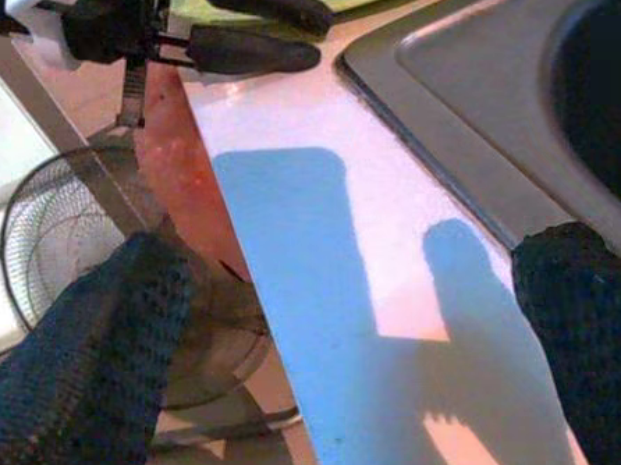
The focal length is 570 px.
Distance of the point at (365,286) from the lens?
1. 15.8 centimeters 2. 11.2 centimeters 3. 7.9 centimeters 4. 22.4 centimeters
1
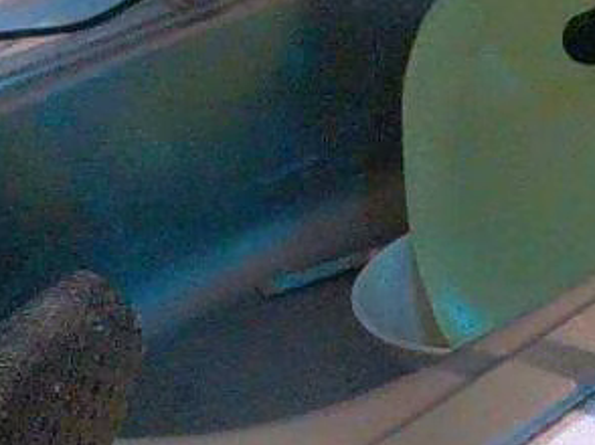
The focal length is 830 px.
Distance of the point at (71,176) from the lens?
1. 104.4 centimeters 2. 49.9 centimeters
2
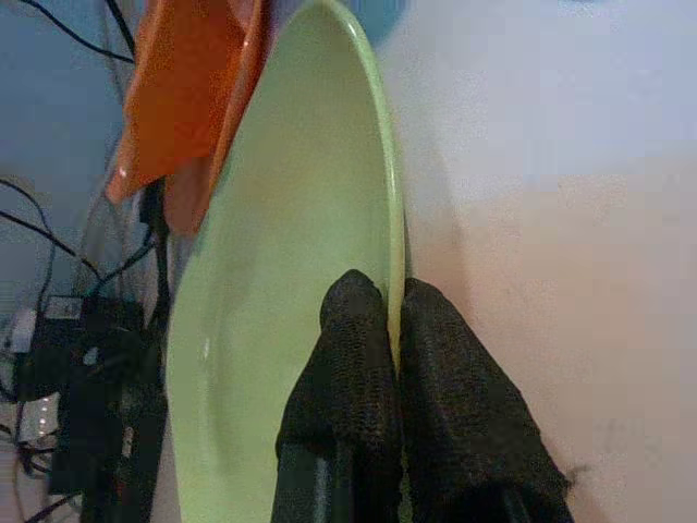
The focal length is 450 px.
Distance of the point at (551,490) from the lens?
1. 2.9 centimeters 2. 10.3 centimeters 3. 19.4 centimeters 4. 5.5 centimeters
4
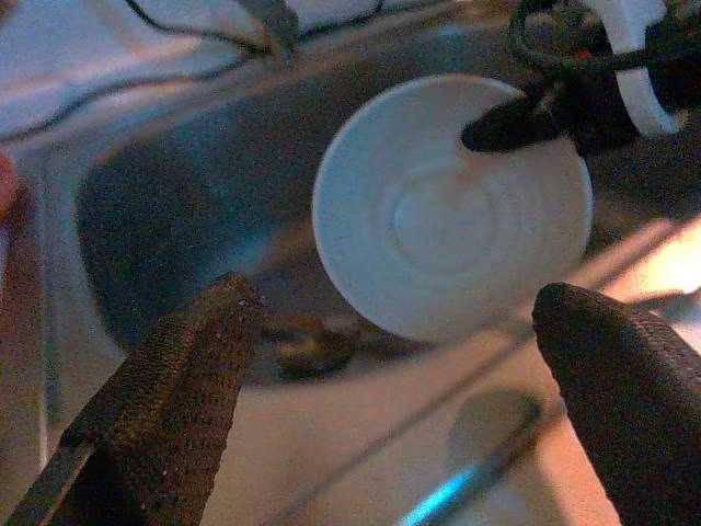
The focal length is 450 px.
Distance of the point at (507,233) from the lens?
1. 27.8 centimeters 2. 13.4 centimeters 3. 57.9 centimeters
1
